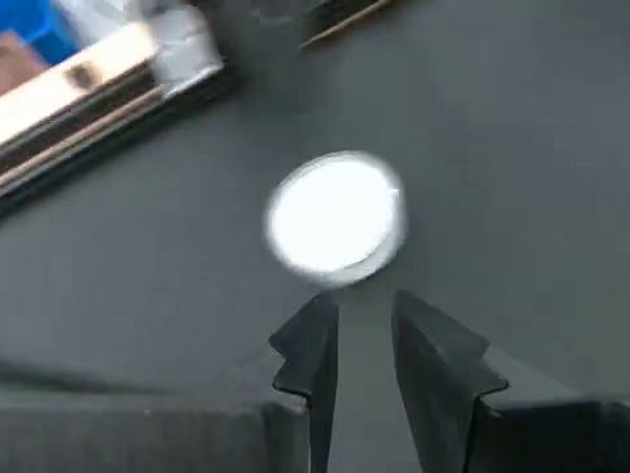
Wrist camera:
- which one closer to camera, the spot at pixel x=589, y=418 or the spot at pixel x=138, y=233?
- the spot at pixel x=589, y=418
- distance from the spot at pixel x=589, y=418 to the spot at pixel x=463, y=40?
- 39 centimeters
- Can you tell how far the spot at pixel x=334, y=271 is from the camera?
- 28 centimeters
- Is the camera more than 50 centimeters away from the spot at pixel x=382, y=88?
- no
